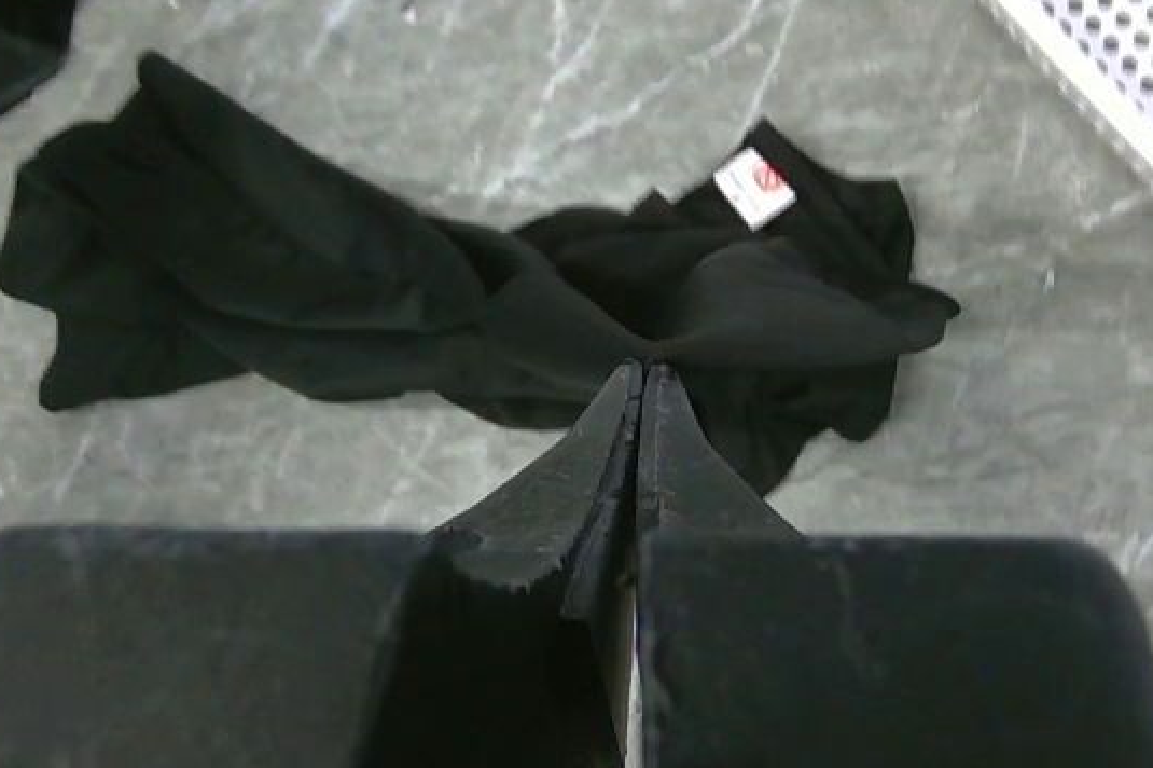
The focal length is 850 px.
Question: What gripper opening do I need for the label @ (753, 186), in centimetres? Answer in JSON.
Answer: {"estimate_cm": 2.5}

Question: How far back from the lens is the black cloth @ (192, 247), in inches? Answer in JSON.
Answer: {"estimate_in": 18.1}

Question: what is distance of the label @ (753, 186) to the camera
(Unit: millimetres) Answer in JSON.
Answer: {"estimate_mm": 404}

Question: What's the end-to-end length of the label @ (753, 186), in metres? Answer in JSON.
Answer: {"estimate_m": 0.036}

